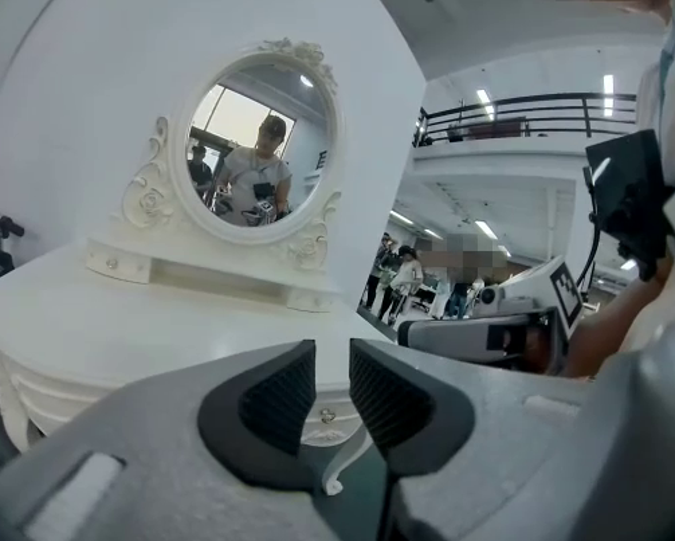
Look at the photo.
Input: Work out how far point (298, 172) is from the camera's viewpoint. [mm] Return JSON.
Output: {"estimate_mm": 636}
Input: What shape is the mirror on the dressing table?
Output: Round, slightly oval
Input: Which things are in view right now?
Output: I can see a white dressing table, a mirror, gripper jaws, another handheld device, a balcony railing, ceiling lights and several people.
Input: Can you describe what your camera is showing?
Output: A gripper with dark jaws is in front of a white ornate dressing table with a mirror, in a large bright room with people in the background.
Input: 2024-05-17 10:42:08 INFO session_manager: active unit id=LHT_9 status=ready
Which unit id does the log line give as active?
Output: The active unit id is LHT_9.
